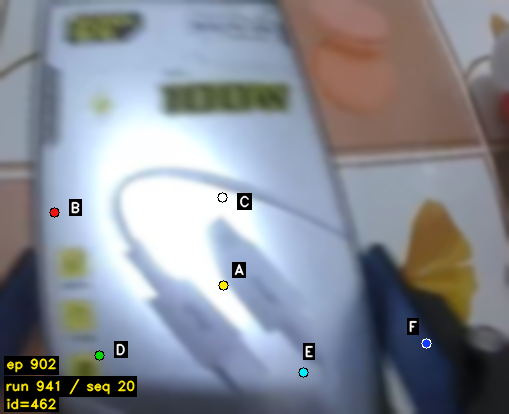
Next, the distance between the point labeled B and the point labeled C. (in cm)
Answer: Roughly 4.1 cm.
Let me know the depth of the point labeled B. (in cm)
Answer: I'd say 9.8 cm.
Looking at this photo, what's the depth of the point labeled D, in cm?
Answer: Roughly 9.0 cm from the viewpoint.
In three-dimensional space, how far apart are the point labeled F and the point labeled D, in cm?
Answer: Around 6.9 cm.
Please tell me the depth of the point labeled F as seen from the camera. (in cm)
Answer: 8.3 cm or so.
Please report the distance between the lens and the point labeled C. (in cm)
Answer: 10.7 cm.
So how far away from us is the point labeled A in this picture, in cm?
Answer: The point labeled A sits about 10.0 cm away.
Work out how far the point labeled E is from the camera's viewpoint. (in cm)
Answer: 9.8 cm from the camera.
